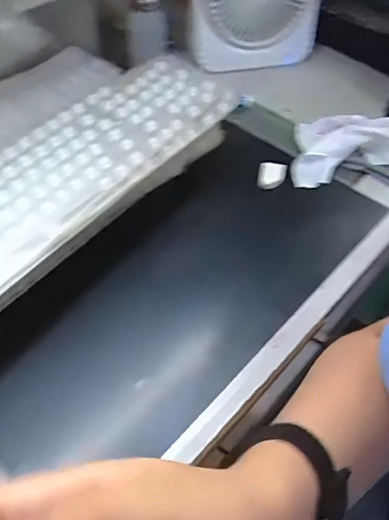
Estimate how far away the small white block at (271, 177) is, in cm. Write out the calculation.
Opposite edges: (257, 175), (286, 175)
Physical size ≈ 3.6 cm
Apparent size = 286 - 257 = 29 px
Focal length ≈ 480 px
Distance from the camera = focal length * physical size / apparent size = 480 * 3.6 / 29 = 59.6 cm
